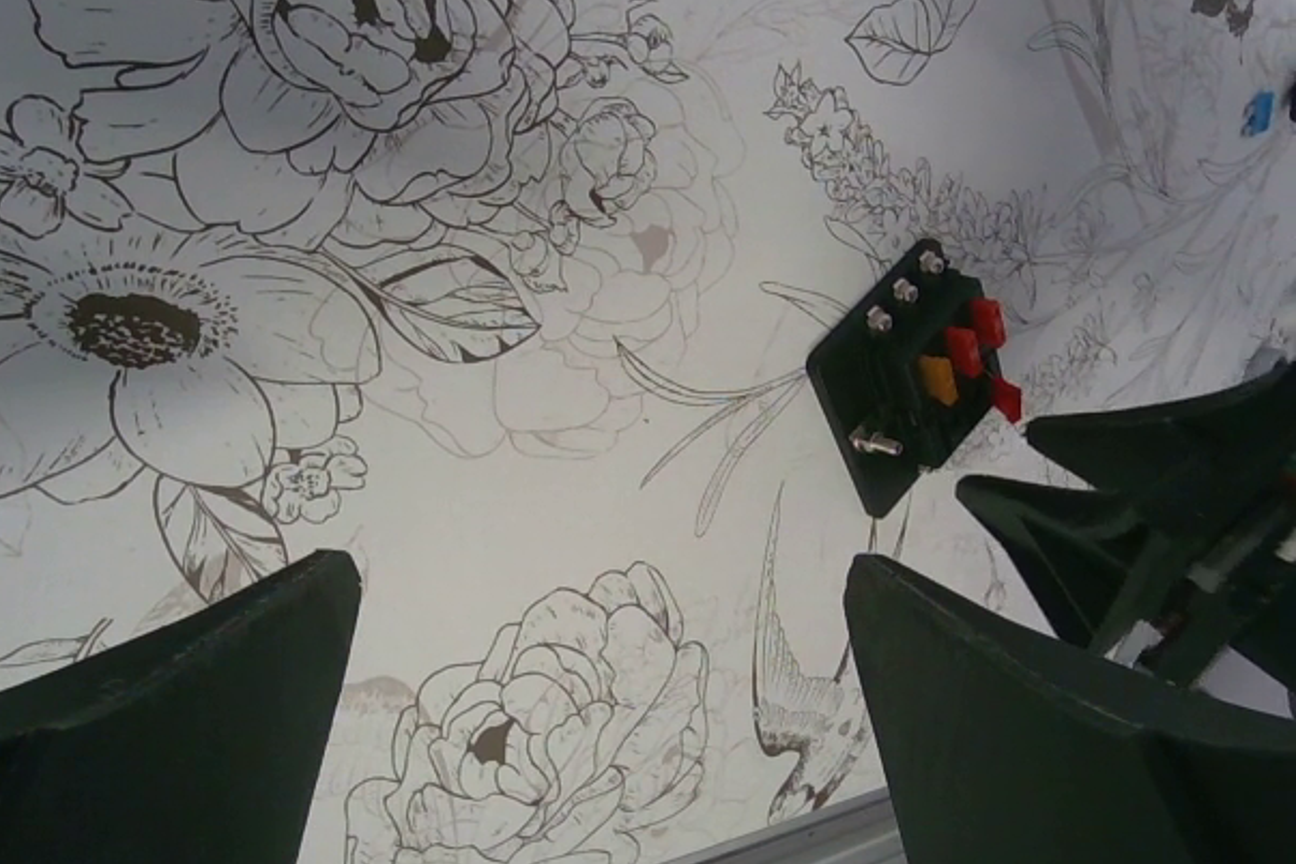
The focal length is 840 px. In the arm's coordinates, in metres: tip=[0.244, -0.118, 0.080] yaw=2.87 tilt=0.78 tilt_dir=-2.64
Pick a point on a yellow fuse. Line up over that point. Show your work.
Yellow fuse: at (940, 379)
Going straight down, the gripper lands at: (405, 448)
Offset right in the image ≈ 0.183 m
Offset up in the image ≈ -0.006 m (measured parallel to the ground, though from here the point appears above the landing spot)
Image right, in the arm's axes = (cos(yaw), sin(yaw)) = (cos(2.87), sin(2.87)) = (-0.963, 0.268)
Image up, in the arm's axes = (-sin(yaw), cos(yaw)) = (-0.268, -0.963)
Move = offset right × image right + offset up × image up = 0.183 × (-0.963, 0.268) + (-0.006) × (-0.268, -0.963) = (-0.175, 0.055) m
Target = tip + move = (0.244, -0.118) + (-0.175, 0.055) = (0.069, -0.063) m
Length of the move = √((-0.175)² + 0.055²) = 0.183 m
Lined up already (within 0.02 m)? 0.183 ≥ 0.02, so no
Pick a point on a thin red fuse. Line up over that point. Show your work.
Thin red fuse: at (987, 323)
Going straight down, the gripper lands at: (405, 448)
Offset right in the image ≈ 0.207 m
Offset up in the image ≈ 0.011 m
Image right, in the arm's axes = (cos(yaw), sin(yaw)) = (cos(2.87), sin(2.87)) = (-0.963, 0.268)
Image up, in the arm's axes = (-sin(yaw), cos(yaw)) = (-0.268, -0.963)
Move = offset right × image right + offset up × image up = 0.207 × (-0.963, 0.268) + 0.011 × (-0.268, -0.963) = (-0.202, 0.045) m
Target = tip + move = (0.244, -0.118) + (-0.202, 0.045) = (0.042, -0.073) m
Length of the move = √((-0.202)² + 0.045²) = 0.207 m
Lined up already (within 0.02 m)? 0.207 ≥ 0.02, so no
